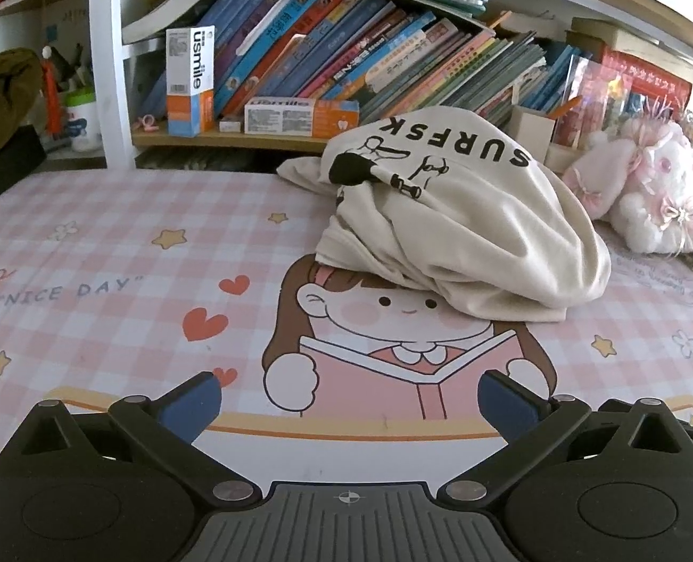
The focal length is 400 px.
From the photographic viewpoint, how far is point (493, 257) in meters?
0.267

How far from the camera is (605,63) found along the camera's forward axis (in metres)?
0.426

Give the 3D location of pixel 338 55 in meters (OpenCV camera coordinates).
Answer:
(-0.011, -0.296, 0.461)

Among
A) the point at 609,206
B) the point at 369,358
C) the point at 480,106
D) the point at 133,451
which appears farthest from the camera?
the point at 480,106

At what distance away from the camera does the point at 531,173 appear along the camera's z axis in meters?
0.326

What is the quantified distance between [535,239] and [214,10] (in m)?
0.494

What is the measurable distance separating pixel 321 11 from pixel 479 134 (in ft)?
0.881

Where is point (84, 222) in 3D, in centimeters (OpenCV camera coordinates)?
(-28.8, -6.4, 36.6)

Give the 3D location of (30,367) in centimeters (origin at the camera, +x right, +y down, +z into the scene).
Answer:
(-22.6, 6.2, 21.3)

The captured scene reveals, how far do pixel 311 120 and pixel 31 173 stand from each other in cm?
46.4

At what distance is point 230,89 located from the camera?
49.2cm

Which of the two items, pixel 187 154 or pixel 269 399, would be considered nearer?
pixel 269 399

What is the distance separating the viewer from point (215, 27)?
44.2 cm

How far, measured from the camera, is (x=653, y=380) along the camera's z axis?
0.253 meters

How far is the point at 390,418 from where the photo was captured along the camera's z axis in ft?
0.730

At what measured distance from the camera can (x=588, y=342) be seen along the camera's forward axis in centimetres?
28.7

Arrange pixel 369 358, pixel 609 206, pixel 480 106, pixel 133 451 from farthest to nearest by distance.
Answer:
pixel 480 106 > pixel 609 206 > pixel 369 358 > pixel 133 451

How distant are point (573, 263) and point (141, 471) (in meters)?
0.316

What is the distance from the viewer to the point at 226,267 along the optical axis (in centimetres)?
32.0

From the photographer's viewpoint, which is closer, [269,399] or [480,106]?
[269,399]

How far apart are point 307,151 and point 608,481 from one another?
48.1 centimetres

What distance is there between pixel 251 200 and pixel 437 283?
0.227m

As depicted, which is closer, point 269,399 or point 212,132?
point 269,399
